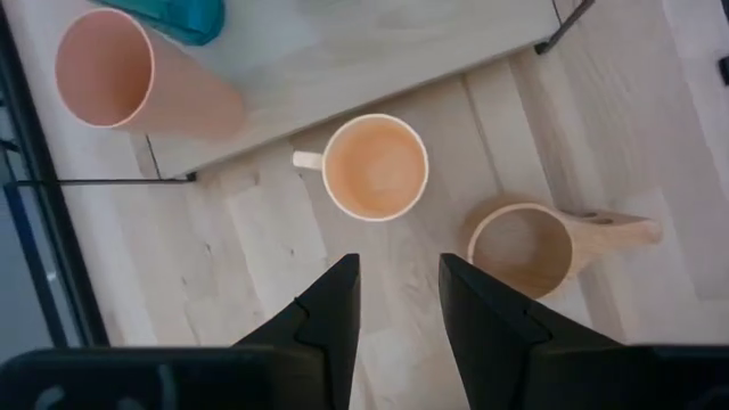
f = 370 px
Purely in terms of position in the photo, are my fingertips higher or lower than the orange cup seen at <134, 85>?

Lower.

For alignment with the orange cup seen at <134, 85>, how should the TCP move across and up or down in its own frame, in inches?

Left 7.6 inches, up 1.9 inches.

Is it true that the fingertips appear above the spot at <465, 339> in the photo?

Yes.

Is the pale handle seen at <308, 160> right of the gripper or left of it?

Left.

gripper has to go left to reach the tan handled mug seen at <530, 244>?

No.

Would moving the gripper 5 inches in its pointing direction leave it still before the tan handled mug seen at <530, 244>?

Yes.

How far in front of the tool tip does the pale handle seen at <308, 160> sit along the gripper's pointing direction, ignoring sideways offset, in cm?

21.3 centimetres.

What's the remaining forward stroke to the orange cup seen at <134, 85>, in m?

0.204 metres.

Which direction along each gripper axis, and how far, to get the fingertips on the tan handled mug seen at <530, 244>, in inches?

Right 5.6 inches, down 3.7 inches, forward 8.7 inches.

